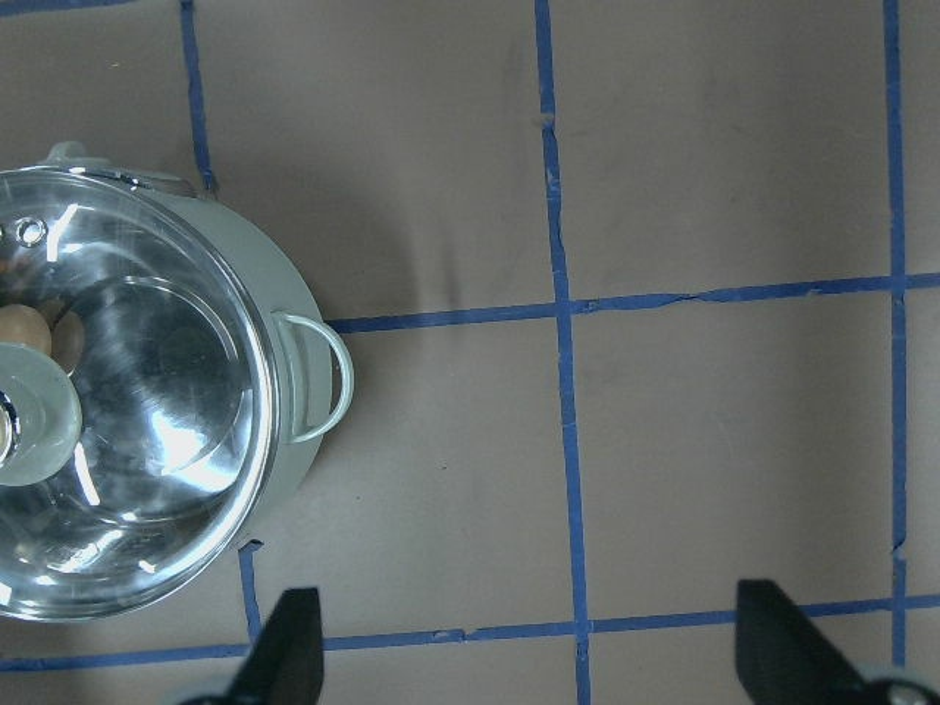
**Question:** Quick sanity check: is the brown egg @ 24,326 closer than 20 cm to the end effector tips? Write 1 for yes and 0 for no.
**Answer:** 0

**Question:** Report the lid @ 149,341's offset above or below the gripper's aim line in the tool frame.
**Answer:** up by 3.9 cm

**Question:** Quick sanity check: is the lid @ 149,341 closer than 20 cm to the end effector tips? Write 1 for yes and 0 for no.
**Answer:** 0

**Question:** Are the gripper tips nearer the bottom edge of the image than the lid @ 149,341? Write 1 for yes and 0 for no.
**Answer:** 1

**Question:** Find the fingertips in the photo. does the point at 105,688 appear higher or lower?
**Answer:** lower

